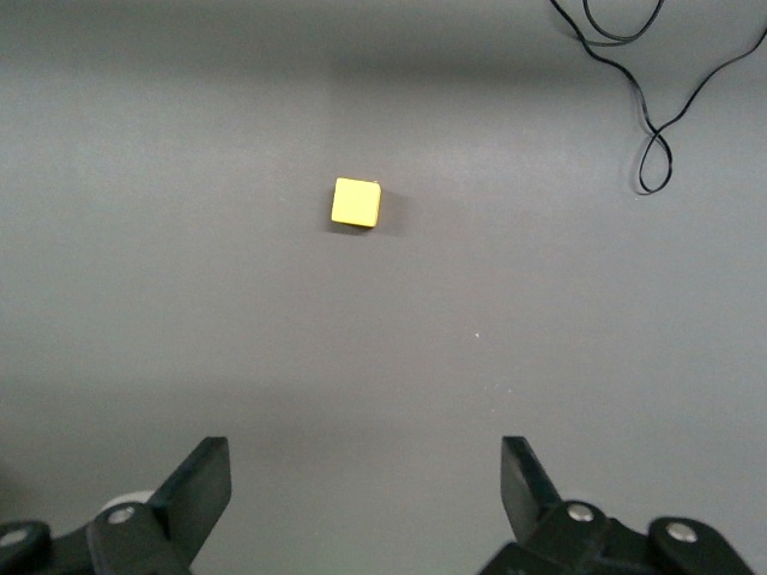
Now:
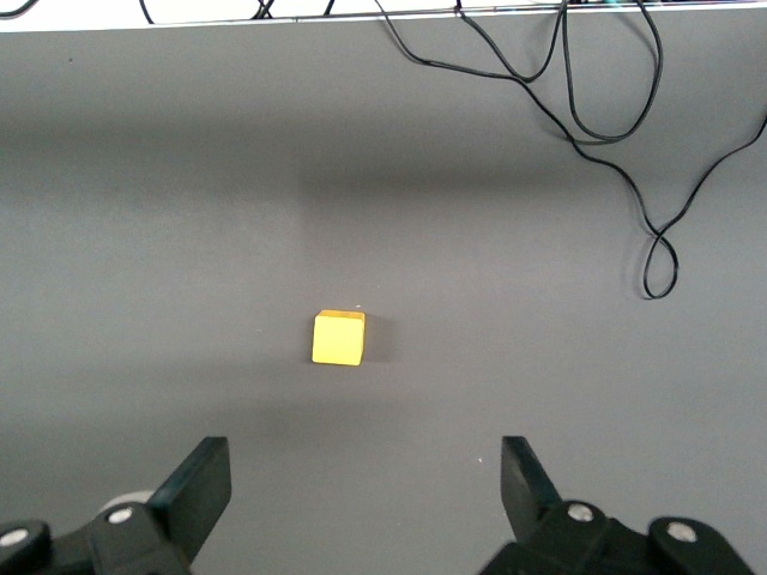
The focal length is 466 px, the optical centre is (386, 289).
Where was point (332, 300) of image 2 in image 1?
[352, 175]
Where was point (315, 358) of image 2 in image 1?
[334, 217]
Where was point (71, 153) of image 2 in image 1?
[121, 23]
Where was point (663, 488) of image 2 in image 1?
[644, 372]
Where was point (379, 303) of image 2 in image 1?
[395, 178]
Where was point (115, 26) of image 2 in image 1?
out of view
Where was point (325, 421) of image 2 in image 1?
[337, 288]
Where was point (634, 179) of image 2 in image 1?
[638, 80]
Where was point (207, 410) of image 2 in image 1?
[230, 271]
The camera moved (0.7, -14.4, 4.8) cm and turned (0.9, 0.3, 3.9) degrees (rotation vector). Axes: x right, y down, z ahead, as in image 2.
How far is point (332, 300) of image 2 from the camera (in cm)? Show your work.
Match in image 1: (352, 175)
Lens distortion: small
Corrected for the turn = (352, 175) rotated by (-0.9, -0.3, -3.9) degrees = (342, 185)
Shift in y = 185 - 300 = -115 px
Pixels from centre = 185 - 289 = -104 px
Depth = (focal length × move down - pixels from centre × move ahead) / shift = (466 × (-14.4) - (-104) × 4.8) / (-115) = (-6710.4 - (-499.2)) / (-115) = -6211.2 / (-115) = 54.0 cm
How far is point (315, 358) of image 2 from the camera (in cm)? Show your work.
Match in image 1: (334, 217)
Lens distortion: small
Corrected for the turn = (334, 217) rotated by (-0.9, -0.3, -3.9) degrees = (327, 228)
Shift in y = 228 - 358 = -130 px
Pixels from centre = 228 - 289 = -61 px
Depth = (focal length × move down - pixels from centre × move ahead) / shift = (466 × (-14.4) - (-61) × 4.8) / (-130) = (-6710.4 - (-292.8)) / (-130) = -6417.6 / (-130) = 49.4 cm
